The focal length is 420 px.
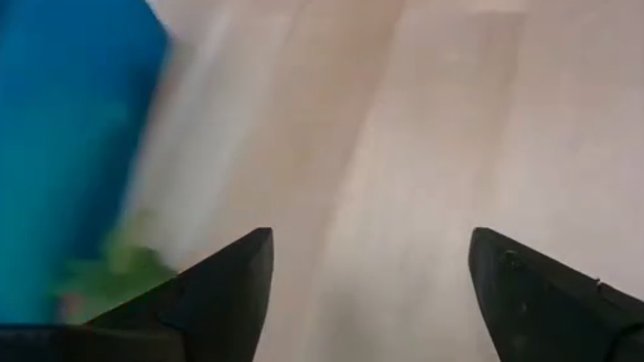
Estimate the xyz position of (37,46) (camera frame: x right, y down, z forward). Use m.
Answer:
(-0.087, -0.041, 0.130)

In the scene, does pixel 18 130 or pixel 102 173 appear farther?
pixel 102 173

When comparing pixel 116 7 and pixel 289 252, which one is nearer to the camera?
pixel 289 252

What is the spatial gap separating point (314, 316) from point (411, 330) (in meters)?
0.03

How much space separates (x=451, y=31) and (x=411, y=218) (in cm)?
7.7

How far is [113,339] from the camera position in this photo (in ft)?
0.15

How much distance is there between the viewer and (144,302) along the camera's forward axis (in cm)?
6.8

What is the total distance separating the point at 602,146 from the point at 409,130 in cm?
6.0

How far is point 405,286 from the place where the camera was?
0.411 ft

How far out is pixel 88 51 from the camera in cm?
14.9

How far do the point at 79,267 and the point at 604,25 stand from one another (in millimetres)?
199

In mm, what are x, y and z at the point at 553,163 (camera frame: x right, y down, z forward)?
(72, -5, 126)

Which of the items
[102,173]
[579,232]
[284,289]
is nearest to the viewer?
[579,232]

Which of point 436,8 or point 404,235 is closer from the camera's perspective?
point 404,235

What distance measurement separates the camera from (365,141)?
0.15 metres

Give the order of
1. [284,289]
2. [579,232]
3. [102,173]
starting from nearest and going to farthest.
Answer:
[579,232] → [284,289] → [102,173]

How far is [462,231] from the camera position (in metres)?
0.13

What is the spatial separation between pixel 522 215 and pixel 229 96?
0.407 ft

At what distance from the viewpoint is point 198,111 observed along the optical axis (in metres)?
0.18

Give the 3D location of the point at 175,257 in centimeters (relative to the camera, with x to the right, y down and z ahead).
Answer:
(-5.4, 2.8, 15.6)

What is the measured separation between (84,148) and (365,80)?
106mm

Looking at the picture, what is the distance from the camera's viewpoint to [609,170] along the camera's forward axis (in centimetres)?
12.0

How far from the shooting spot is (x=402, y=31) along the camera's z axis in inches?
6.50
